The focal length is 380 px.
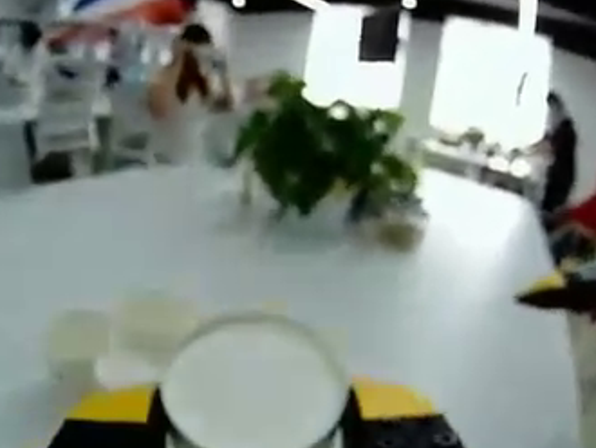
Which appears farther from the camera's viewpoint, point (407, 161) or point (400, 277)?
point (407, 161)

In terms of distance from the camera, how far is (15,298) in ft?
1.34

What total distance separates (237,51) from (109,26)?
2.61 m

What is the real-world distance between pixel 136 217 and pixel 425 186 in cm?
114.7

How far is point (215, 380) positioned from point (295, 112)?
0.66 m

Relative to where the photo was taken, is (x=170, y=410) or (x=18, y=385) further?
(x=18, y=385)

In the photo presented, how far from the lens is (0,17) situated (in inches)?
120.74

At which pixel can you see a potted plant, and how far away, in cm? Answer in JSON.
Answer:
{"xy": [322, 149], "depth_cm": 67.9}

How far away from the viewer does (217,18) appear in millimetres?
5908

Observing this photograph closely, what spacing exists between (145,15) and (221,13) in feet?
5.18

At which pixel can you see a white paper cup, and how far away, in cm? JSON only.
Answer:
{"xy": [251, 434], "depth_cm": 8.6}

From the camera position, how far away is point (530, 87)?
14.544ft

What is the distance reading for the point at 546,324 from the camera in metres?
0.59

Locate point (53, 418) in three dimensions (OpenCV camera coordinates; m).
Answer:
(-0.219, 0.183, 0.268)

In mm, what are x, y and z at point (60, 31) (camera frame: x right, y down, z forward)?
(-2960, -2512, 3784)

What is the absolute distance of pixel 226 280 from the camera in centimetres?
58.1

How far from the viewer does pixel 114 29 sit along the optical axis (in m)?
4.40

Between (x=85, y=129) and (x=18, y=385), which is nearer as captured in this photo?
(x=18, y=385)

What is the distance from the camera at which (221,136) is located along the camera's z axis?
1.30 meters
